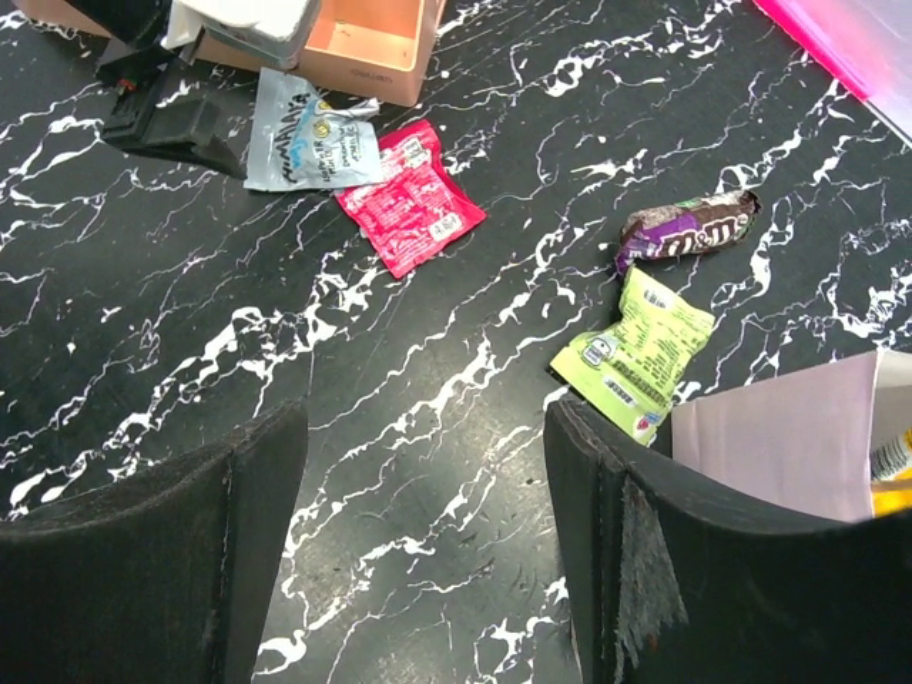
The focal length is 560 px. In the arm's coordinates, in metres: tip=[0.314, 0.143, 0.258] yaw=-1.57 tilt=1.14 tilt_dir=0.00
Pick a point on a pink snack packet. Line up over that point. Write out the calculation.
Pink snack packet: at (409, 214)
Going straight down, the gripper lands at: (432, 462)
Gap right in the image ≈ -0.018 m
Gap up in the image ≈ 0.176 m
Image right, in the arm's axes = (cos(yaw), sin(yaw)) = (cos(-1.57), sin(-1.57)) = (0.001, -1.000)
Image up, in the arm's axes = (-sin(yaw), cos(yaw)) = (1.000, 0.001)
Move = gap right × image right + gap up × image up = -0.018 × (0.001, -1.000) + 0.176 × (1.000, 0.001) = (0.176, 0.018) m
New position = tip + move = (0.314, 0.143) + (0.176, 0.018) = (0.490, 0.161) m
Length of the move = √(0.176² + 0.018²) = 0.177 m
Lined up before moving (within 0.02 m)? 0.177 ≥ 0.02, so no
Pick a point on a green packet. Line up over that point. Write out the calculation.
Green packet: at (624, 366)
Going straight down, the gripper lands at: (432, 462)
Gap right in the image ≈ 0.132 m
Gap up in the image ≈ 0.063 m
Image right, in the arm's axes = (cos(yaw), sin(yaw)) = (cos(-1.57), sin(-1.57)) = (0.001, -1.000)
Image up, in the arm's axes = (-sin(yaw), cos(yaw)) = (1.000, 0.001)
Move = gap right × image right + gap up × image up = 0.132 × (0.001, -1.000) + 0.063 × (1.000, 0.001) = (0.063, -0.132) m
New position = tip + move = (0.314, 0.143) + (0.063, -0.132) = (0.377, 0.011) m
Length of the move = √(0.063² + (-0.132)²) = 0.146 m
Lined up before moving (within 0.02 m)? 0.146 ≥ 0.02, so no
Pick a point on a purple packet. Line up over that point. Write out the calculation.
Purple packet: at (704, 224)
Going straight down, the gripper lands at: (432, 462)
Gap right in the image ≈ 0.187 m
Gap up in the image ≈ 0.158 m
Image right, in the arm's axes = (cos(yaw), sin(yaw)) = (cos(-1.57), sin(-1.57)) = (0.001, -1.000)
Image up, in the arm's axes = (-sin(yaw), cos(yaw)) = (1.000, 0.001)
Move = gap right × image right + gap up × image up = 0.187 × (0.001, -1.000) + 0.158 × (1.000, 0.001) = (0.158, -0.187) m
New position = tip + move = (0.314, 0.143) + (0.158, -0.187) = (0.472, -0.044) m
Length of the move = √(0.158² + (-0.187)²) = 0.245 m
Lined up before moving (within 0.02 m)? 0.245 ≥ 0.02, so no
